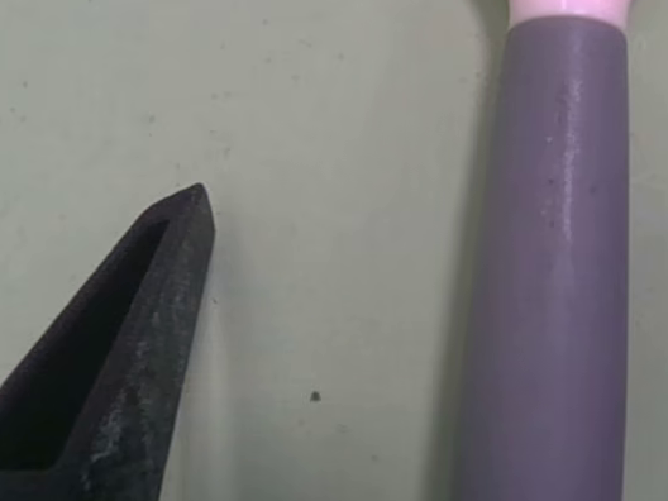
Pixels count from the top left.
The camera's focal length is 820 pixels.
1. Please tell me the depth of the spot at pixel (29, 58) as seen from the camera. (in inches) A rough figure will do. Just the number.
6
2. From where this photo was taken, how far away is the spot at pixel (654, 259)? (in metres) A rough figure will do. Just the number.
0.12
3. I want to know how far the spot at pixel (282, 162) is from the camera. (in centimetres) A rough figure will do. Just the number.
13
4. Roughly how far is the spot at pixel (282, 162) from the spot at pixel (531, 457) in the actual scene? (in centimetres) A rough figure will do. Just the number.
6
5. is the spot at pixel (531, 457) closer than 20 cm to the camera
Yes.
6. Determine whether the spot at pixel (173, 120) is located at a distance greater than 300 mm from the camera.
No.
